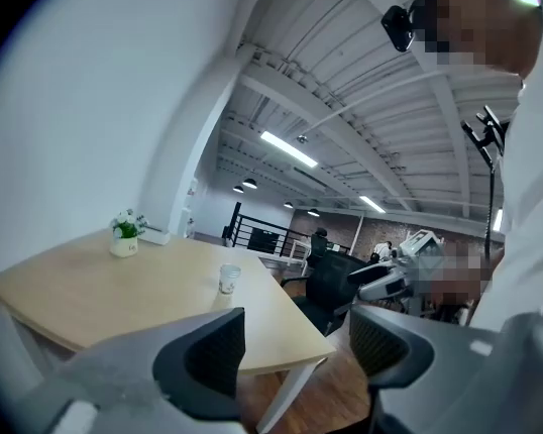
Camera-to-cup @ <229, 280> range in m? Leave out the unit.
0.52
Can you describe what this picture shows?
A gripper is in front of a light wooden table with a cup and a small potted plant on it, in an open office with a black chair, while a person stands at the right holding another gripper device.
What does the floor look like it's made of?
The floor looks like it is made of brown wood.
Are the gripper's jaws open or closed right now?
They are open.
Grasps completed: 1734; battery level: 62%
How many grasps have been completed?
1734 grasps have been completed.
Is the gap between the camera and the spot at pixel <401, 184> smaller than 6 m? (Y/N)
Y.
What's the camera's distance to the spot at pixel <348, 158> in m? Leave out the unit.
3.15
